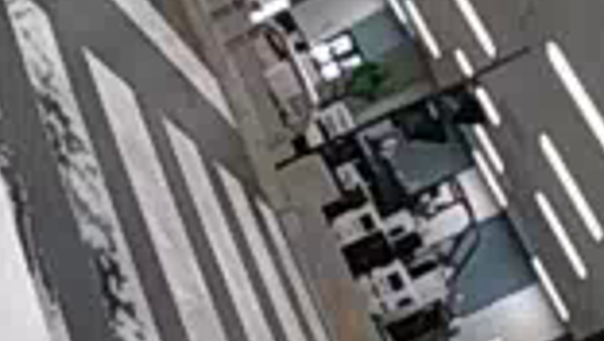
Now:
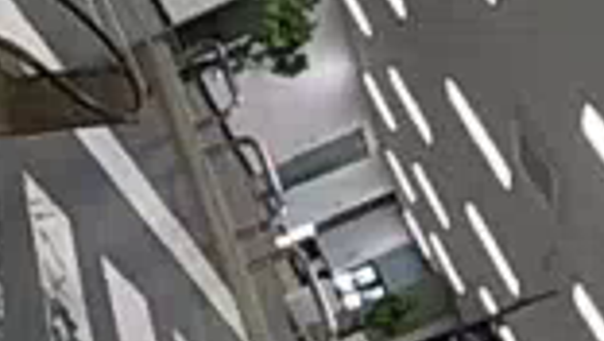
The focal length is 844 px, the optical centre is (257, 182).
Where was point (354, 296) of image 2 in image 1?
[332, 66]
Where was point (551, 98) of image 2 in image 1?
out of view
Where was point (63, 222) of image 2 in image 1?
[41, 18]
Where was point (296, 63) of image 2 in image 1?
out of view
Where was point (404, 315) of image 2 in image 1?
[382, 82]
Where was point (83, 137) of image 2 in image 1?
out of view
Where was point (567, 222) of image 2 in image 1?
out of view
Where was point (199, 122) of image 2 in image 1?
out of view
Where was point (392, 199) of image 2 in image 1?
out of view
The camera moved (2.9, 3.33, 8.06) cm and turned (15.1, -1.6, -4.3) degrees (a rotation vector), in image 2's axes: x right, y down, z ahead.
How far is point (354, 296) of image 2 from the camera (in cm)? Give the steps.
Match in image 1: (332, 66)
Lens distortion: small
Without the rotation = (332, 66) rotated by (-15.1, 1.6, 4.3) degrees = (356, 296)
Disparity in x = 356 - 354 = 2 px, too small to triangulate
Depth ≈ 813.7 cm
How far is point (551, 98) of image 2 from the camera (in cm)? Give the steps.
Match in image 1: out of view, so can't triangulate
Depth ≈ 535.9 cm
